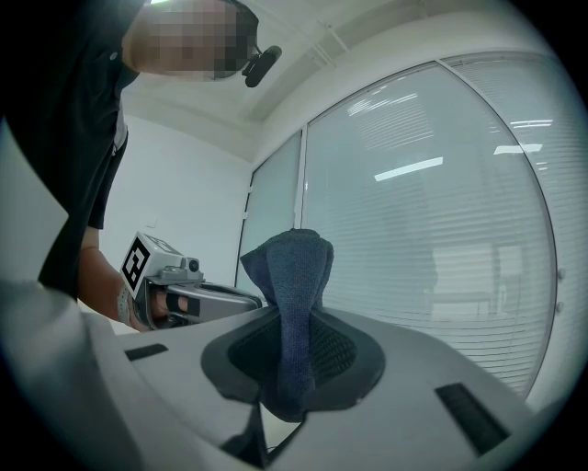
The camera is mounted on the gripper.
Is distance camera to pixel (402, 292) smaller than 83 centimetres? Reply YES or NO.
YES.

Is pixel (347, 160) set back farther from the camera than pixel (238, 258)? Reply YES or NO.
NO.

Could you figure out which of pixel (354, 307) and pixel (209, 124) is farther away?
Pixel (209, 124).

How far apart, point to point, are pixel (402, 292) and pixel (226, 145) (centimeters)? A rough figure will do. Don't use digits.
Two hundred eight centimetres.

